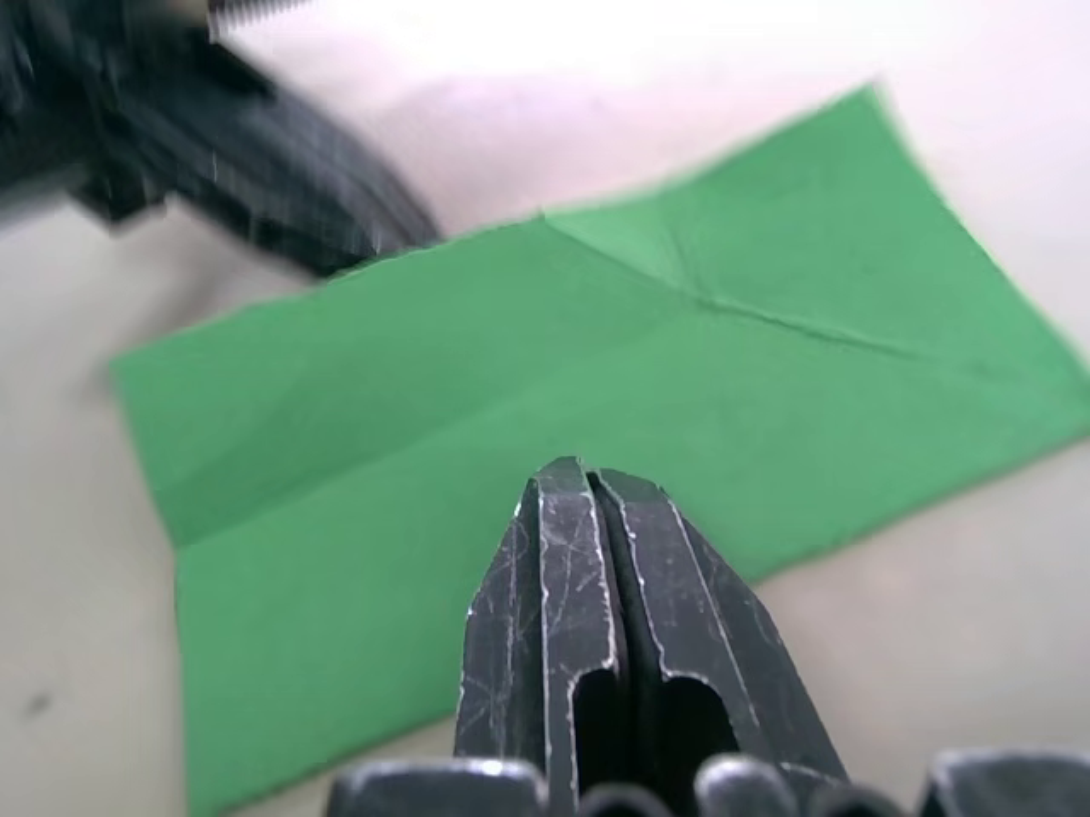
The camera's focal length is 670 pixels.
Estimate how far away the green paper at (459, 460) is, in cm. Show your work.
Actual size: about 16.6 cm
Edges: (177, 582), (972, 240)
Size in pixels = sqrt((972 - 177)^2 + (582 - 240)^2) = 865 px
Distance = focal length * actual size / size in pixels = 670 * 16.6 / 865 = 12.9 cm
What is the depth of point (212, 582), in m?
0.11
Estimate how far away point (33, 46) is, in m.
0.12
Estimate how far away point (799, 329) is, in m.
0.12
